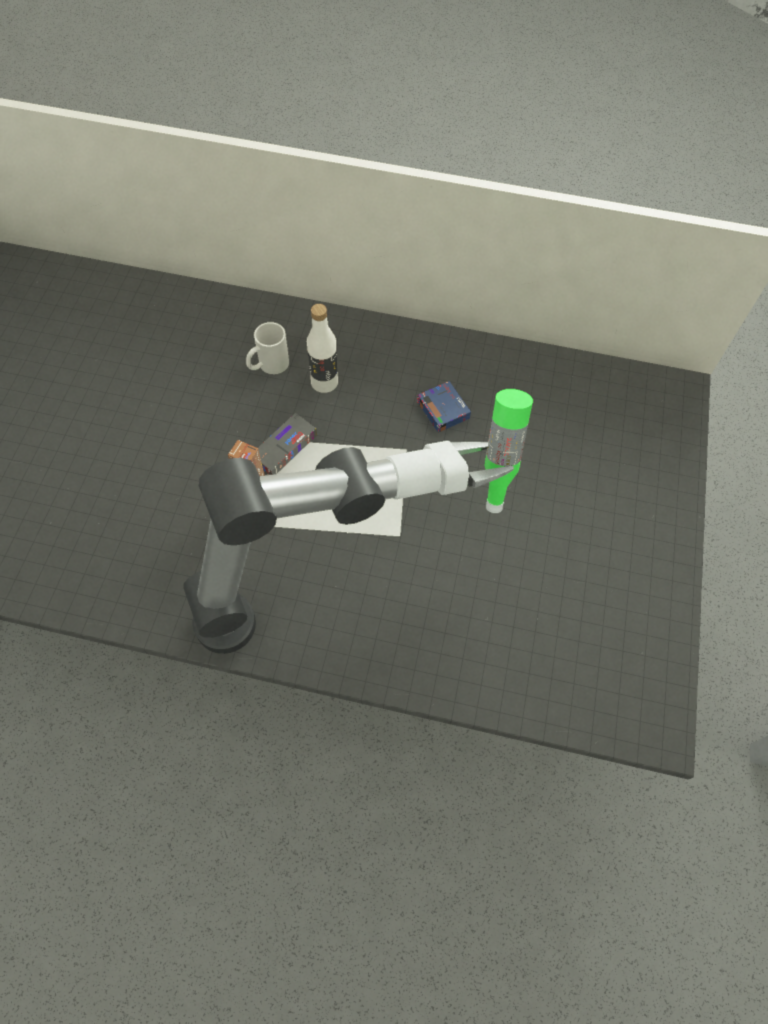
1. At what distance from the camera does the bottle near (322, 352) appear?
The picture puts the bottle near (322, 352) at a depth of 1.63 m.
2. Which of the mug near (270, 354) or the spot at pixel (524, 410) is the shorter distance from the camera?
The nearer to the camera, of the mug near (270, 354) and the spot at pixel (524, 410), is the spot at pixel (524, 410).
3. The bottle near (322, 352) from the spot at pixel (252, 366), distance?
The Euclidean distance from the bottle near (322, 352) to the spot at pixel (252, 366) measures 0.19 m.
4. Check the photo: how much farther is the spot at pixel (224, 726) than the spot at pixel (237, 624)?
Compared with the spot at pixel (237, 624), the spot at pixel (224, 726) is farther from the lens by 0.64 m.
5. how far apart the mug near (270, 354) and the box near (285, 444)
Measured in 3D, the distance from the mug near (270, 354) to the box near (285, 444) is 0.21 m.
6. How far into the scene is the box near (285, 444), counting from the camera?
The camera is separated from the box near (285, 444) by 1.65 m.
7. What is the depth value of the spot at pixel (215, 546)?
In camera coordinates, the spot at pixel (215, 546) has a depth of 1.18 m.
